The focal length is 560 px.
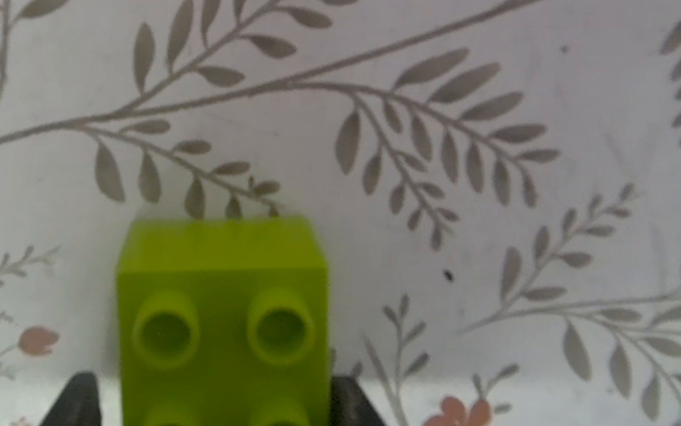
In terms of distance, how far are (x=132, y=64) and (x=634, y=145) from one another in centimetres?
9.1

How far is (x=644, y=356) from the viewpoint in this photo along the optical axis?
129 millimetres

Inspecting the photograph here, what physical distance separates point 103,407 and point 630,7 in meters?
0.116

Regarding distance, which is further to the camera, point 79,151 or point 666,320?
point 666,320

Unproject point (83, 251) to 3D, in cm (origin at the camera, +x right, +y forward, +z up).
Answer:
(-4.7, 9.7, -0.7)

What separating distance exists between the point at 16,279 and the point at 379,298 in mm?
67

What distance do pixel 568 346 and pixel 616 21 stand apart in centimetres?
5.7

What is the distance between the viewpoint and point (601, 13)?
106mm

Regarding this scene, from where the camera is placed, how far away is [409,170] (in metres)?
0.107

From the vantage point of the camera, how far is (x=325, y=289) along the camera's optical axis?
0.090 m

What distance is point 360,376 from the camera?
4.61 inches

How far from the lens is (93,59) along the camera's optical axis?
0.288 feet

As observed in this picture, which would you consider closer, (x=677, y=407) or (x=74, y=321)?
(x=74, y=321)

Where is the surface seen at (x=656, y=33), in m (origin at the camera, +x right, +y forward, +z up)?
(0.054, 0.109, 0.031)

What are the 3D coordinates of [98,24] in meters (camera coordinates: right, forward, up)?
(-0.041, 0.086, 0.029)

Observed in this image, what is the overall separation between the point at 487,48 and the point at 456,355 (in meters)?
0.054

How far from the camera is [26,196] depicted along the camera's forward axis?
0.302 feet

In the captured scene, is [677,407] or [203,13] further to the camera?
[677,407]

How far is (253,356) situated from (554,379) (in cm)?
6.4

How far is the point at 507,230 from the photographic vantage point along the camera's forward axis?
11.4 centimetres

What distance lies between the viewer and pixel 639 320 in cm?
12.6
